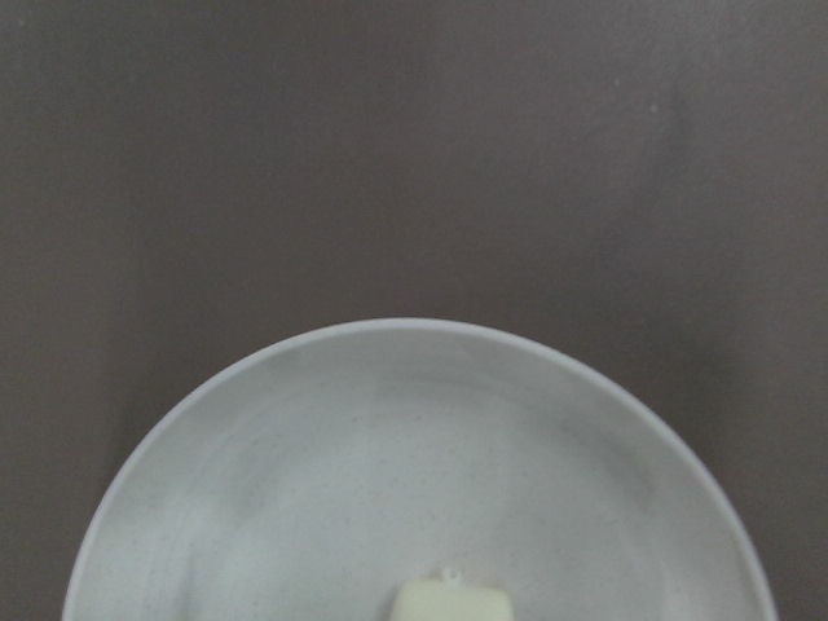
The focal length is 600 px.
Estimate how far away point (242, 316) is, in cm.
19.7
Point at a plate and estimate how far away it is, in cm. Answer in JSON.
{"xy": [360, 458], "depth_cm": 18.4}
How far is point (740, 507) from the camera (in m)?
0.18
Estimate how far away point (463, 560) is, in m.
0.18
